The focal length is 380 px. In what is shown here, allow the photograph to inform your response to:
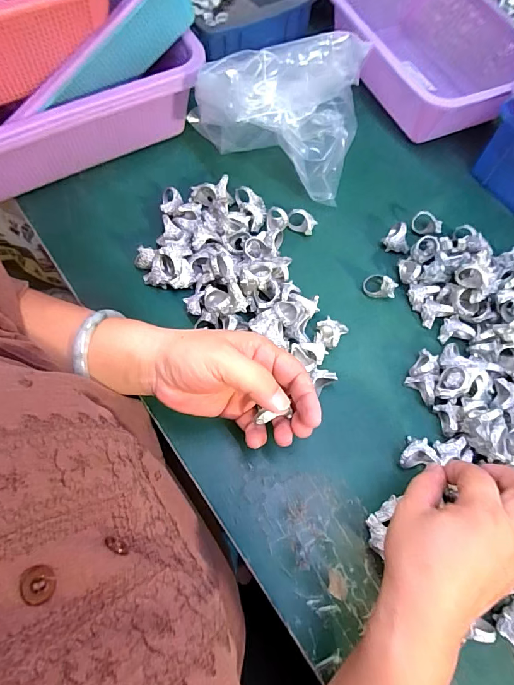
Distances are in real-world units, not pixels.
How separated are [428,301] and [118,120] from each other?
1.194 feet

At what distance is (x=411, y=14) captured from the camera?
582 mm

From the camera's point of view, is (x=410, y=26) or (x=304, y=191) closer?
(x=304, y=191)

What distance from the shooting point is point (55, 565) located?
0.508 ft

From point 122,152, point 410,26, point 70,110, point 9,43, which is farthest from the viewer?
point 410,26

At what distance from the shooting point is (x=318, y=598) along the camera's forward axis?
280mm

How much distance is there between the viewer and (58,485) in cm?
17.1

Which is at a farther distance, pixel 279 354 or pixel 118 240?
pixel 118 240

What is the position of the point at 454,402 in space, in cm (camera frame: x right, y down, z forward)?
(17.9, 5.7, 33.7)

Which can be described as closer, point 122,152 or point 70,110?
point 70,110

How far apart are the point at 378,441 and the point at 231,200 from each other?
0.30 metres

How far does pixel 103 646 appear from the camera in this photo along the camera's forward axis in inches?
5.57

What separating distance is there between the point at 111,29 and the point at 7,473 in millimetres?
378

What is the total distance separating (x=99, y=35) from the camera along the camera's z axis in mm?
340

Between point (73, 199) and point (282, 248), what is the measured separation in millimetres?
238

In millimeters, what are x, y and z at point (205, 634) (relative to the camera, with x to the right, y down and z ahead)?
(-25, 140, 172)

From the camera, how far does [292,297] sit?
0.36m

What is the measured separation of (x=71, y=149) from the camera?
399 millimetres

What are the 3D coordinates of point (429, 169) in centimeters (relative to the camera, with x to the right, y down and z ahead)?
(22.0, -21.7, 49.0)

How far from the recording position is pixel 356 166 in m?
0.47

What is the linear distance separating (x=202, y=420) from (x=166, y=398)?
0.08 metres

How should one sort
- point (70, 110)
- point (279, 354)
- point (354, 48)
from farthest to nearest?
1. point (354, 48)
2. point (70, 110)
3. point (279, 354)

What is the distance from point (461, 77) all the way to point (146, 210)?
53.5 centimetres
